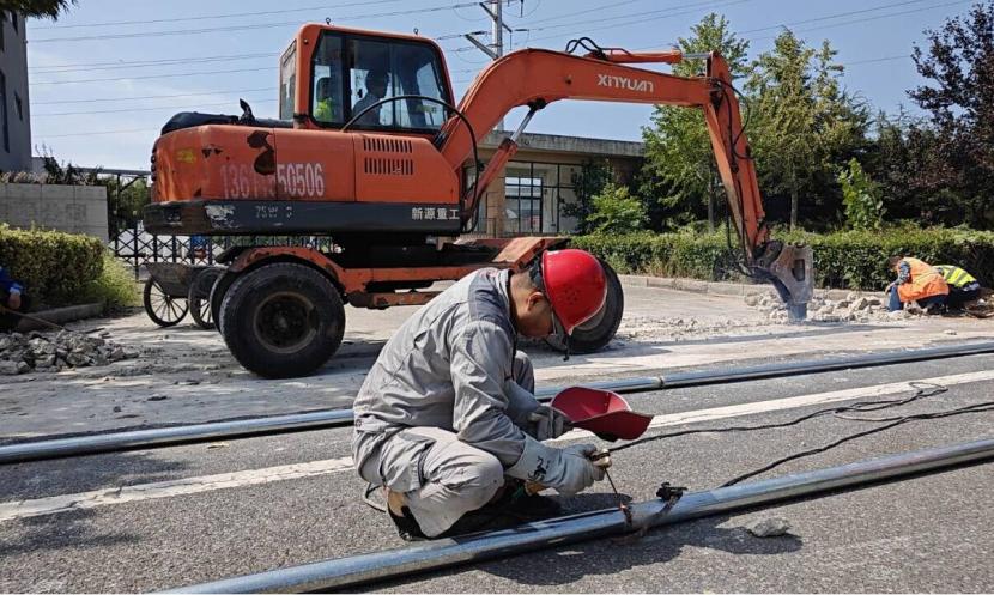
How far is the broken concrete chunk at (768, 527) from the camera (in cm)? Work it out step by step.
Edges: (746, 529), (790, 525)
Physical span: about 18.4 cm
Span in the image = sqrt((790 - 746)^2 + (529 - 525)^2) = 44 px
Focal length: about 760 px
Depth = focal length * physical span / span in the image = 760 * 18.4 / 44 = 317.8 cm
